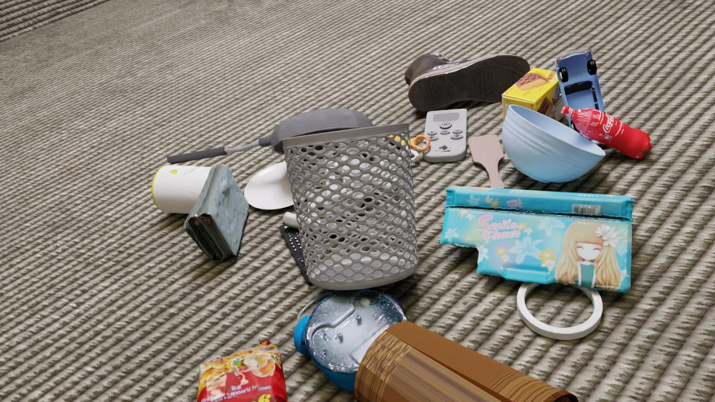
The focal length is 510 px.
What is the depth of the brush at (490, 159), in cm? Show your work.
Edges: (483, 135), (498, 188)
Actual size across the line of sight ≈ 8.9 cm
Size in pixels = √((498 - 483)² + (188 - 135)²) = 55 px
Depth = focal length × actual size / size in pixels = 510 × 8.9 / 55 = 82.5 cm
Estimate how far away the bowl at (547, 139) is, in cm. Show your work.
Edges: (506, 113), (603, 157)
Actual size across the line of sight ≈ 15.8 cm
Size in pixels = √((603 - 506)² + (157 - 113)²) = 107 px
Depth = focal length × actual size / size in pixels = 510 × 15.8 / 107 = 75.3 cm
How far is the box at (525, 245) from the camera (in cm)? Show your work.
Edges: (441, 228), (631, 244)
Actual size across the line of sight ≈ 24.5 cm
Size in pixels = √((631 - 441)² + (244 - 228)²) = 191 px
Depth = focal length × actual size / size in pixels = 510 × 24.5 / 191 = 65.4 cm
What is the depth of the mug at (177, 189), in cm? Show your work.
Edges: (152, 181), (206, 181)
Actual size across the line of sight ≈ 9.1 cm
Size in pixels = 206 - 152 = 54 px
Depth = focal length × actual size / size in pixels = 510 × 9.1 / 54 = 85.9 cm
